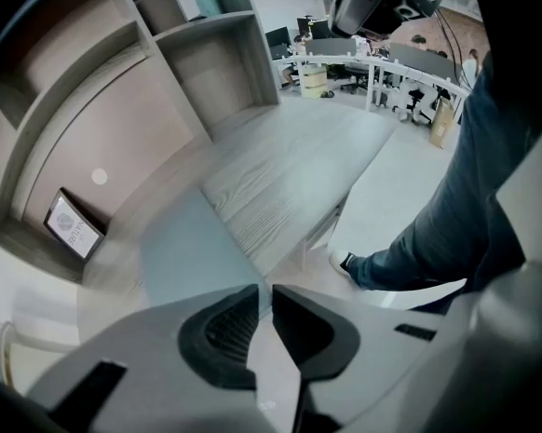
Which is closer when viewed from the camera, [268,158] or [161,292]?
[161,292]

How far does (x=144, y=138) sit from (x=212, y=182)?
29.7 centimetres

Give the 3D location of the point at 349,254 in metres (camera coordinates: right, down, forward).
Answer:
(0.451, 0.217, 0.733)

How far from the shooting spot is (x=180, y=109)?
10.63 inches

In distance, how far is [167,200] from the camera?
9.67 inches

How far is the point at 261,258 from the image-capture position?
152 millimetres

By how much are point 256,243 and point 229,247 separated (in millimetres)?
32

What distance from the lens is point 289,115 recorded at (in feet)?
1.02

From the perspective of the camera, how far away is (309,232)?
157mm

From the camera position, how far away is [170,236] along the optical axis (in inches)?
7.25

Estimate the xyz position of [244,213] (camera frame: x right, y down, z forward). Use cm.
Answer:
(-3.6, -0.4, 18.7)

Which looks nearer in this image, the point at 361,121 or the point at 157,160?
the point at 361,121

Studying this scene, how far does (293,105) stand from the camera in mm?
343

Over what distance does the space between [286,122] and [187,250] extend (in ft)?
1.09

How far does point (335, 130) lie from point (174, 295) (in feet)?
1.25

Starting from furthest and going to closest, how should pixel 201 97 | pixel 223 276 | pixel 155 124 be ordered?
pixel 201 97 > pixel 155 124 > pixel 223 276

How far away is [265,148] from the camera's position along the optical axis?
254 mm

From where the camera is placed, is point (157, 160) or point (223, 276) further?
point (157, 160)

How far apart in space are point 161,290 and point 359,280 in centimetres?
79.4

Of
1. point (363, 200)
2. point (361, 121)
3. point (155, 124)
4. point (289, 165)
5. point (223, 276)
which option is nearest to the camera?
point (223, 276)

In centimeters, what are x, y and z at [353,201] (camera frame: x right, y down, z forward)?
(59.9, -10.9, 94.0)

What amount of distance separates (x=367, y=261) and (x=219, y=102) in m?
0.88

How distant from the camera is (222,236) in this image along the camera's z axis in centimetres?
16.7
